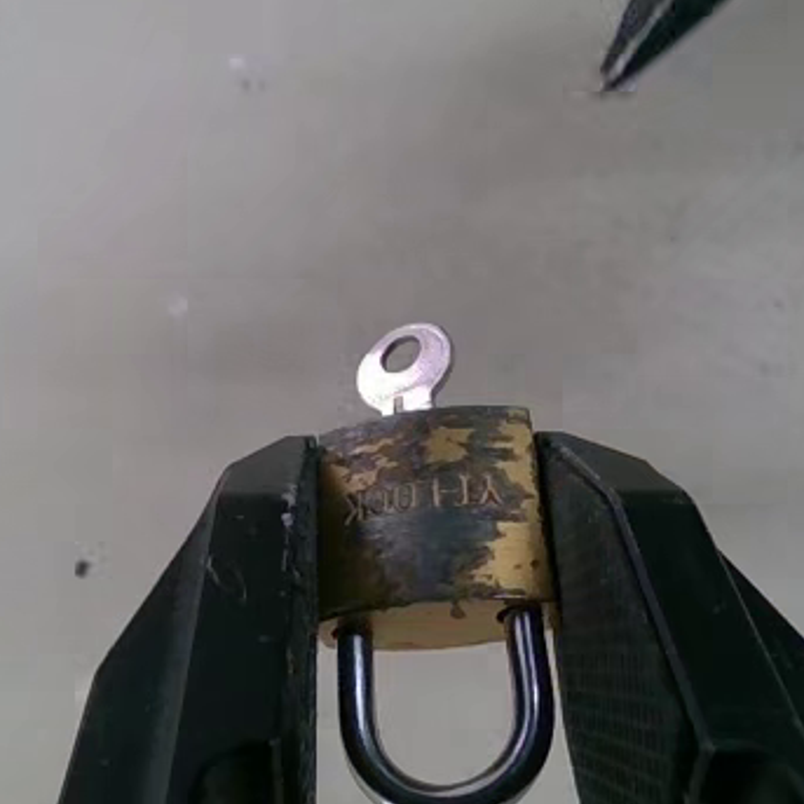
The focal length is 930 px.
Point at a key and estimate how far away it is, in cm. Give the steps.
Position in the image: (402, 369)
Endpoints: (357, 370), (448, 370)
Apparent size = 448 - 357 = 91 px
Physical size ≈ 1.1 cm
Depth = focal length × physical size / apparent size = 930 × 1.1 / 91 = 11.2 cm
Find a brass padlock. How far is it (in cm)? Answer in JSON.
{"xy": [425, 528], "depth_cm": 8.9}
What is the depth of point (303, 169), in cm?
22.7
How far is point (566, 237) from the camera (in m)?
0.200
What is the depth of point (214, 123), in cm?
24.3
